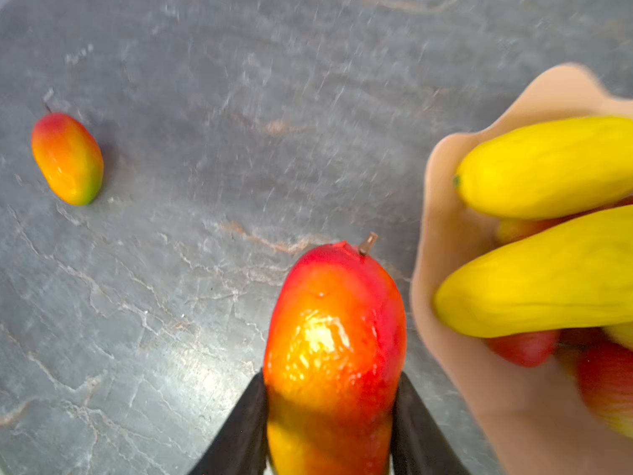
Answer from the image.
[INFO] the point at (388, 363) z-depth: 3 inches
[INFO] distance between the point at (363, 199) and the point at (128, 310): 9 inches
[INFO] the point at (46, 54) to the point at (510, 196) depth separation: 7 inches
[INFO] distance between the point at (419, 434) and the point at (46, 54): 20 inches
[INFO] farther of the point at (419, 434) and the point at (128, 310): The point at (128, 310)
